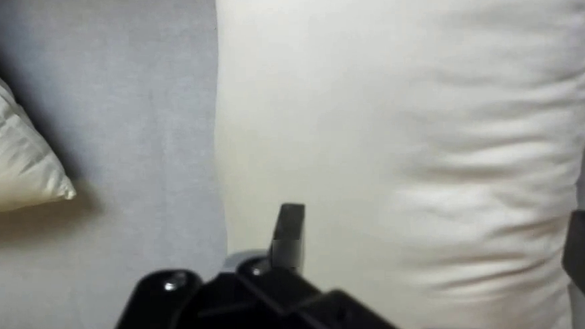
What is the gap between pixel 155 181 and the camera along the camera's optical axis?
514 millimetres

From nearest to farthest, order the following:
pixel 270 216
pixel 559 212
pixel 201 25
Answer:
pixel 559 212 < pixel 270 216 < pixel 201 25

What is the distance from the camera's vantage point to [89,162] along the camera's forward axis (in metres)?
0.532

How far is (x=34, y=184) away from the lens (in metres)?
0.486

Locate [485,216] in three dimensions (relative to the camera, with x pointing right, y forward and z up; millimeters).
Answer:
(111, 273, -30)

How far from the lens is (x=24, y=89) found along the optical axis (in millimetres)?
527

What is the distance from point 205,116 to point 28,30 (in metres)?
0.192

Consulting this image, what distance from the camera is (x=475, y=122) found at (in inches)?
10.24

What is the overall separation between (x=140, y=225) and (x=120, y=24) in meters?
0.206

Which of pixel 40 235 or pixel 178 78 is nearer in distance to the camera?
pixel 178 78

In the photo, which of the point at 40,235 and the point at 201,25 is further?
the point at 40,235

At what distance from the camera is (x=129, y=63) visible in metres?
0.478

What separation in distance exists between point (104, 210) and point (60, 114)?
0.357 ft

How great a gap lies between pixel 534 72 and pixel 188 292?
0.725 feet

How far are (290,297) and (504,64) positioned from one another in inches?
7.91

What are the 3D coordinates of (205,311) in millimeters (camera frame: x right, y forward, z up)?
(-19, 110, -33)

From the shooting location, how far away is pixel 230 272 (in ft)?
0.381

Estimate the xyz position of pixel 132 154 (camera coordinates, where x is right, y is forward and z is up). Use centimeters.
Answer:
(-16.1, 51.2, 1.0)

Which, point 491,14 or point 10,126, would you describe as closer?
point 491,14

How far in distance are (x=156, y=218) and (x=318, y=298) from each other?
458 millimetres

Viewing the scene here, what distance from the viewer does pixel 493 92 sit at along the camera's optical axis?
25.4 centimetres

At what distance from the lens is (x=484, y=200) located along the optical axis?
27.3cm

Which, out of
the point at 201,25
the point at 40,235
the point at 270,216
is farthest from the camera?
the point at 40,235
